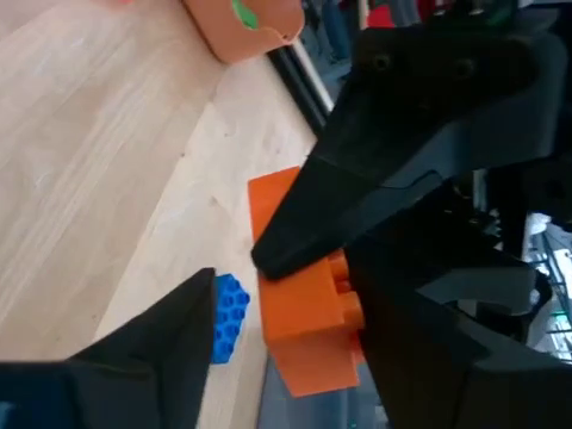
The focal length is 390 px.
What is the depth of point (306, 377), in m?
0.102
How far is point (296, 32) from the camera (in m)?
0.442
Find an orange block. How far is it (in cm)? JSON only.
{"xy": [311, 316], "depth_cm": 9.1}
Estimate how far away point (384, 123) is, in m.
0.108
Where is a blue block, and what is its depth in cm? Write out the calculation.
Location: (232, 298)
Opposite edges: (228, 361), (233, 278)
Apparent size = √((233 - 228)² + (361 - 278)²) = 83 px
Physical size ≈ 6.3 cm
Depth = focal length × physical size / apparent size = 390 × 6.3 / 83 = 29.6 cm
